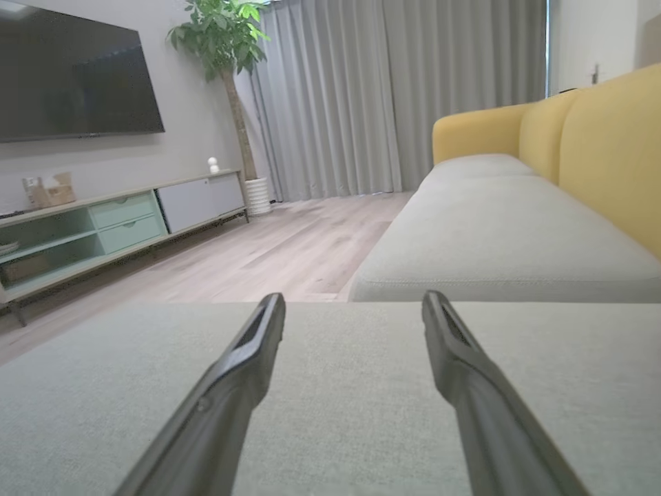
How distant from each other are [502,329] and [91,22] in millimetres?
3007

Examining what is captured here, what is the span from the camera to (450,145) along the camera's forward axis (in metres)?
2.625

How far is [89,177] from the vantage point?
2.304 meters

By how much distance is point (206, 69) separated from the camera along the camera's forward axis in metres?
3.301

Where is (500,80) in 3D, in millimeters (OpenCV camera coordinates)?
(1543, -1518, 3088)

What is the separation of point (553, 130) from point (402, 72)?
7.526ft

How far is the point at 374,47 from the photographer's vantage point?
3.409m

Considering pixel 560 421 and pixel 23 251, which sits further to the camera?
pixel 23 251

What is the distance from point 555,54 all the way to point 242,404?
11.356 feet

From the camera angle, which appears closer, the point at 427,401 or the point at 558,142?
the point at 427,401

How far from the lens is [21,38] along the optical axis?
1906 millimetres

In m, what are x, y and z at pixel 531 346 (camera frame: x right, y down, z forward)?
(0.188, 0.091, 0.300)

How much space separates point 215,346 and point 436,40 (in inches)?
142.68

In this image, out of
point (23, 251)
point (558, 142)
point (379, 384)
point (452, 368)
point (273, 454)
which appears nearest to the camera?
point (452, 368)

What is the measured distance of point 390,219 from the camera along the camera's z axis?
251.2cm

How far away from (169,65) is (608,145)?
317.9 centimetres

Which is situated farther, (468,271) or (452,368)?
(468,271)

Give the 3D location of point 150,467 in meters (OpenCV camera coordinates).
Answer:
(-0.030, 0.036, 0.054)

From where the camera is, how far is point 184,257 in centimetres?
241.3

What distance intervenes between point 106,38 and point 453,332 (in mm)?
3083

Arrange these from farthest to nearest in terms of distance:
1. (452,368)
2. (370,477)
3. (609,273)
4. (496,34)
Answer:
(496,34) > (609,273) > (370,477) > (452,368)

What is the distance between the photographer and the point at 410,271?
63.3cm

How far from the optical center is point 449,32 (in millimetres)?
3143
